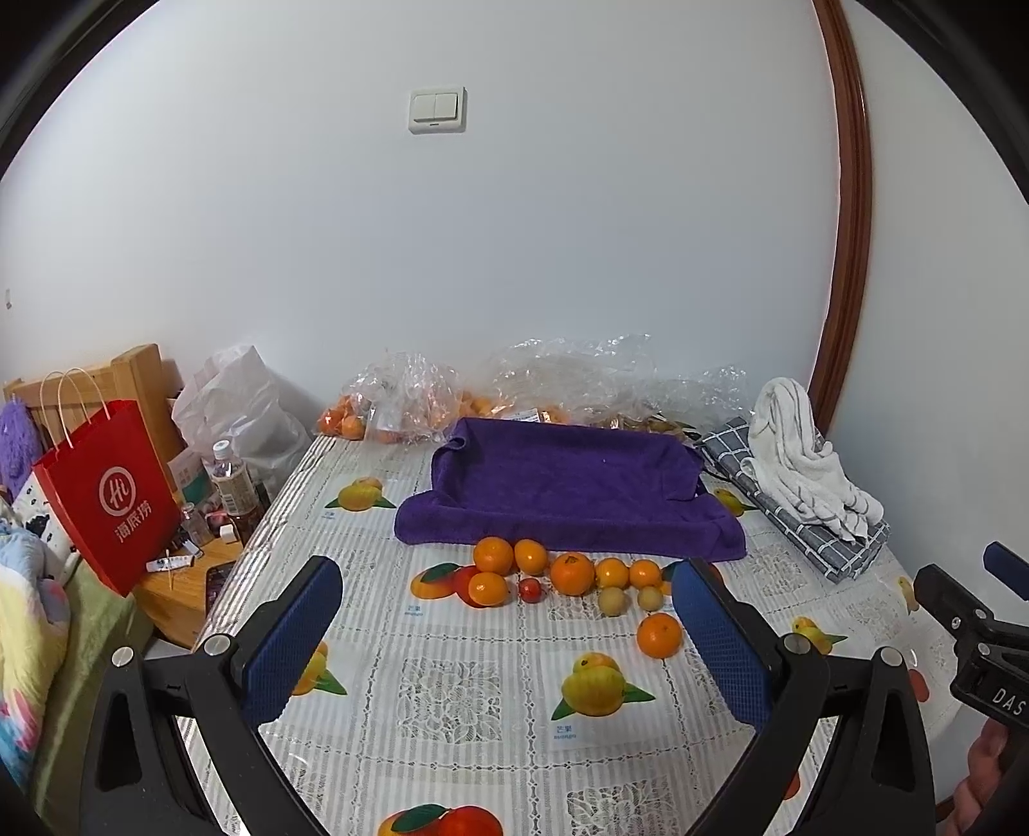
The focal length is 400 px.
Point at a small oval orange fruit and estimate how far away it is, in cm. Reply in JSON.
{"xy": [494, 555], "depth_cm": 36.6}
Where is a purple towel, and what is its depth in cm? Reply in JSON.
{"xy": [584, 489], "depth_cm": 49.7}
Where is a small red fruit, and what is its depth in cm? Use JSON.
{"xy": [530, 590], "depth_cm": 34.4}
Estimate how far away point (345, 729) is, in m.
0.22
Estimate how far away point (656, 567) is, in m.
0.36
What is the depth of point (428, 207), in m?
0.53
